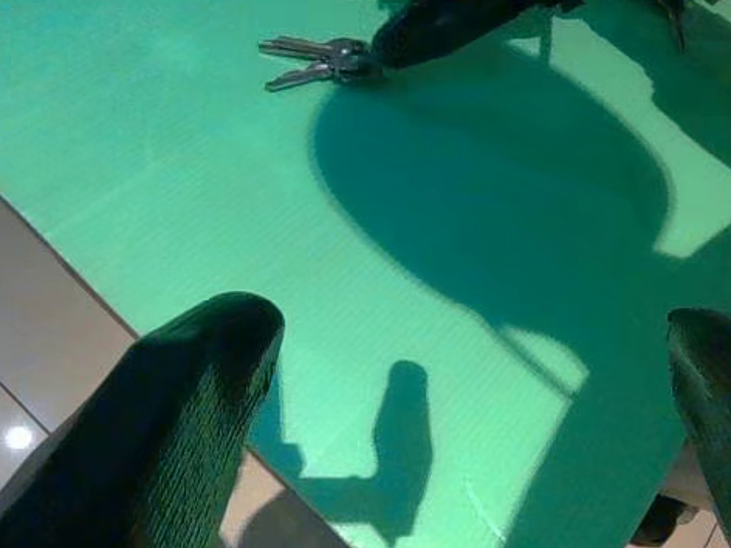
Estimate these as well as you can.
1. What is the depth value of the point at x=121, y=158?
0.239 metres
2. How far from the camera would you say the point at x=460, y=211 is?
0.256 metres
3. Out of the point at x=719, y=237 and the point at x=132, y=188, which is closer in?
The point at x=132, y=188
